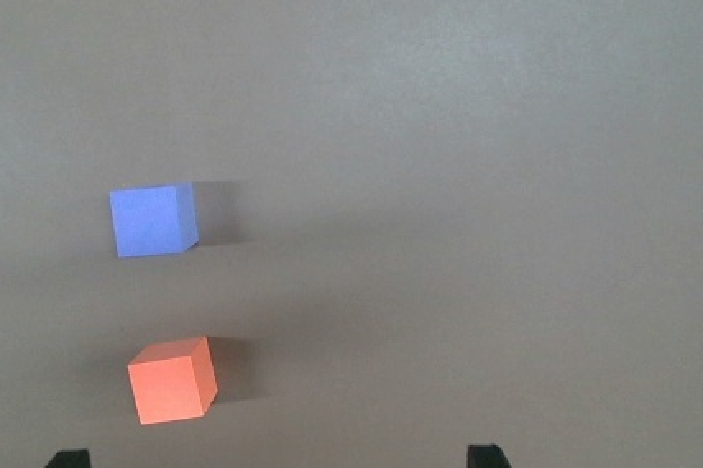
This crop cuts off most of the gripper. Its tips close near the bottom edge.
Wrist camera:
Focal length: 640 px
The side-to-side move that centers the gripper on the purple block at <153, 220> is 13.6 cm to the left.
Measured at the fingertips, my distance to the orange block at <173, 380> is 44.9 cm.
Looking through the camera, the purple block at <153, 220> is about 56.5 cm away.
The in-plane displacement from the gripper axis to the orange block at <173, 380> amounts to 12.3 cm to the left and 13.1 cm down.
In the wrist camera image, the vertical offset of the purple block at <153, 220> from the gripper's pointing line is 1.8 cm up.
